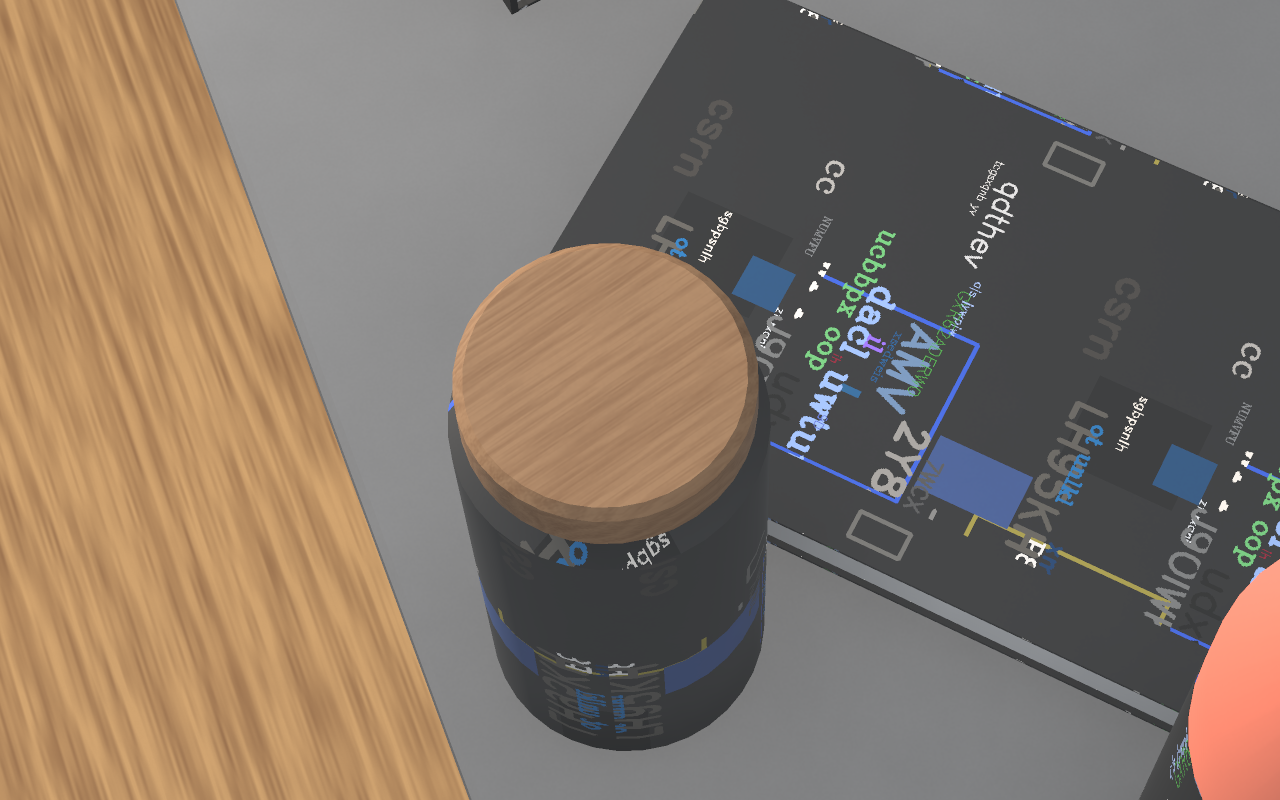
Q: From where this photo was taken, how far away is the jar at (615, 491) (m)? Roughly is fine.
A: 0.52 m
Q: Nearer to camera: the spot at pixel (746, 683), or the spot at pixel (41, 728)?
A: the spot at pixel (746, 683)
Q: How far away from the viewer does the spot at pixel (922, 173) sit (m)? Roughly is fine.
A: 0.68 m
